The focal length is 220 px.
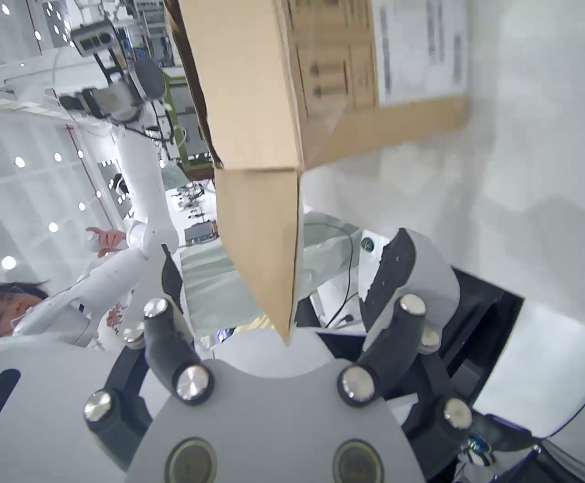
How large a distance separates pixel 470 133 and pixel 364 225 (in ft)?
0.62

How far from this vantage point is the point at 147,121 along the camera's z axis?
0.43 meters

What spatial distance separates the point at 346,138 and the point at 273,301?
0.13 meters

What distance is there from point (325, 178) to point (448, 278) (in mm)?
336

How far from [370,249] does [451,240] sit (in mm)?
476

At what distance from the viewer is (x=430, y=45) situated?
0.13 m

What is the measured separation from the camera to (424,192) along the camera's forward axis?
22.8cm

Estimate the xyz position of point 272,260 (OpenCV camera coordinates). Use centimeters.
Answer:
(-0.8, 2.3, 17.6)

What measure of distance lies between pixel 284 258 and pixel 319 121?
0.296 feet

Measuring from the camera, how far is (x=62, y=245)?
4150 millimetres

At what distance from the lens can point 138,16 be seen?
3.63 metres

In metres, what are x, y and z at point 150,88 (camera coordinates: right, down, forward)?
(-0.202, -0.220, 0.325)

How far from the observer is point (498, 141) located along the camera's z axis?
15.3 centimetres

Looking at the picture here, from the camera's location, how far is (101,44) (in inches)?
12.42

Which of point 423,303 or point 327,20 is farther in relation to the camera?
point 327,20

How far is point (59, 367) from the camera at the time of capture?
0.27 metres

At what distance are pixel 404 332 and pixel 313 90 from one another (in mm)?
116

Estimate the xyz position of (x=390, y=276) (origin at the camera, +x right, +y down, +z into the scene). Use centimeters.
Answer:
(4.4, 1.8, 8.8)

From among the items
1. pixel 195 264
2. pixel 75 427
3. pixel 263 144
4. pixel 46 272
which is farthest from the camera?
pixel 46 272

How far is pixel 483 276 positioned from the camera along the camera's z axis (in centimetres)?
20.0

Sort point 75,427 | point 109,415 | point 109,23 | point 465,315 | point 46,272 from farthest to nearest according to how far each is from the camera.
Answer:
point 46,272
point 465,315
point 109,23
point 75,427
point 109,415

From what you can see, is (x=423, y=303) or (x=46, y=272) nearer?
(x=423, y=303)

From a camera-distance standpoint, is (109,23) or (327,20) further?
(109,23)
